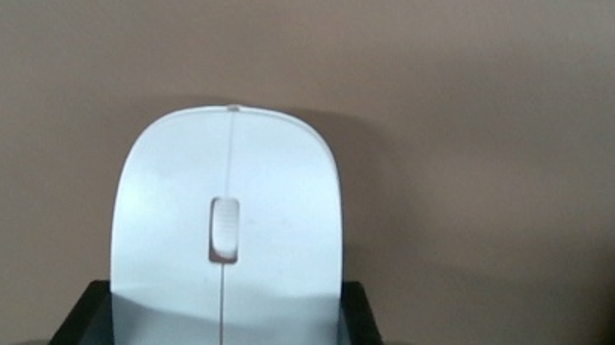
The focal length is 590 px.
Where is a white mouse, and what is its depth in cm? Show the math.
Location: (224, 271)
Endpoints: (111, 286), (340, 286)
Size in the image = 340 - 111 = 229 px
Actual size: about 5.8 cm
Depth = focal length * actual size / size in the image = 590 * 5.8 / 229 = 14.9 cm
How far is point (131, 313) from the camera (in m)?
0.150
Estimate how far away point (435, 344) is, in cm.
17.8
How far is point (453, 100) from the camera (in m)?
0.164
